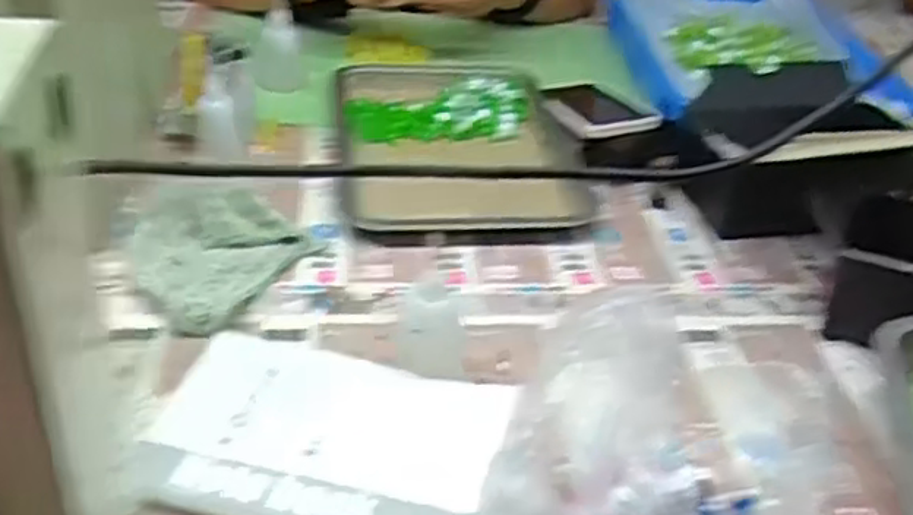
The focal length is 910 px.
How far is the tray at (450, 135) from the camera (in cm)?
84.9
